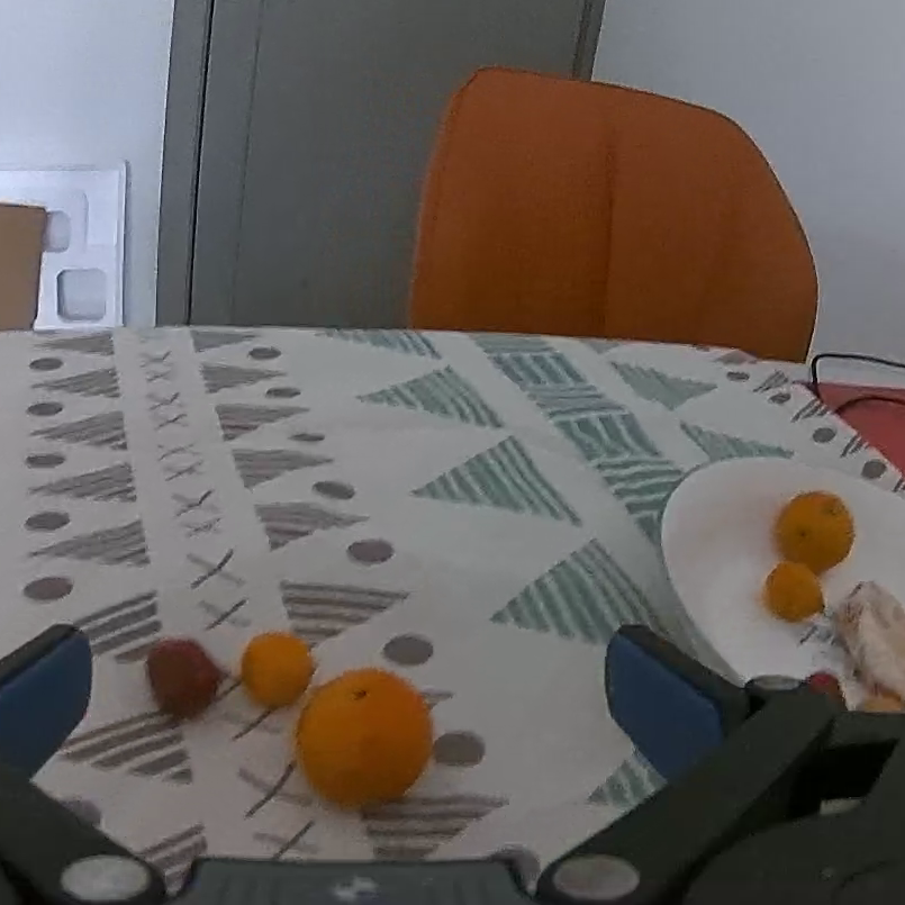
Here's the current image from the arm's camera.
1. The gripper is over the red fruit at (182, 678) and must go to the big orange at (364, 736). Which way across the image should it move, left or right?
right
2. If this shot were displayed unmirrored, unlike a selfie preview, is the big orange at (364, 736) on the right or left of the red fruit at (182, 678)?
right
